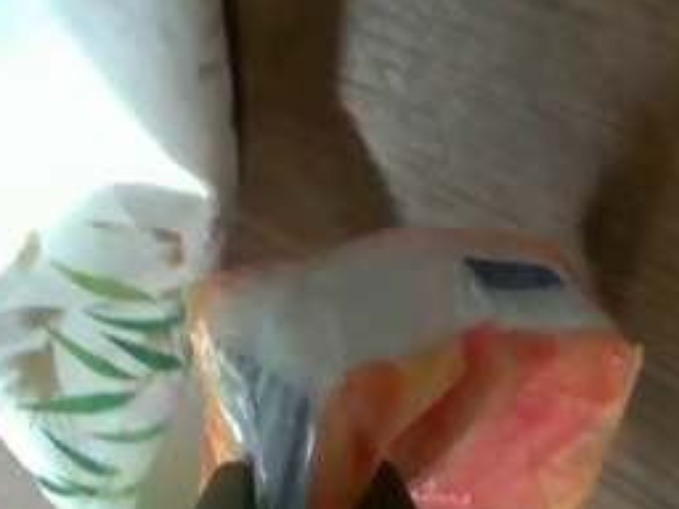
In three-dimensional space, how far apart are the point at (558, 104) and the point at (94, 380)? It comes to 0.087 metres.
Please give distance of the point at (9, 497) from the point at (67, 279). ~0.301 metres
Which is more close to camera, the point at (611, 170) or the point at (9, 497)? The closer one is the point at (611, 170).
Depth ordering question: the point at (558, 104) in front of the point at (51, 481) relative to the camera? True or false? true
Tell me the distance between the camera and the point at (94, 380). About 0.143 metres.
